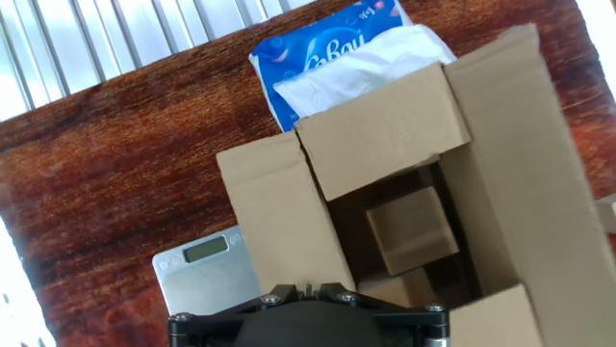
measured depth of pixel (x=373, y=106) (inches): 11.4
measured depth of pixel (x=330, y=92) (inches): 15.3
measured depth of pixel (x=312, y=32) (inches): 15.5
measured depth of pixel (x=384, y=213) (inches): 14.6
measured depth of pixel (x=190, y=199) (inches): 17.2
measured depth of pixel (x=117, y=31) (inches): 17.5
